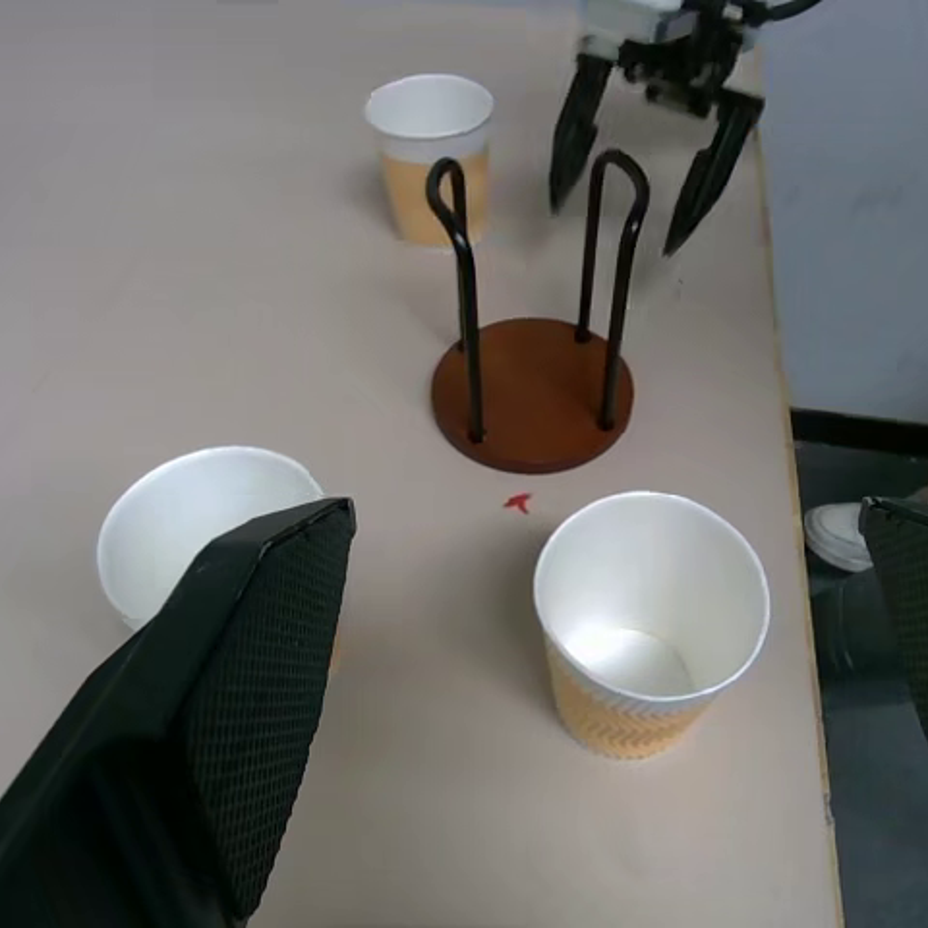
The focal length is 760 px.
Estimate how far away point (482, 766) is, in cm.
28.6
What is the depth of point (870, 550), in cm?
10.2
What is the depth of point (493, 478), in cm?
36.5
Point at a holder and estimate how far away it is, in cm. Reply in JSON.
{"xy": [550, 385], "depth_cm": 39.3}
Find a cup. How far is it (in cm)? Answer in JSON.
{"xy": [430, 116], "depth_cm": 44.0}
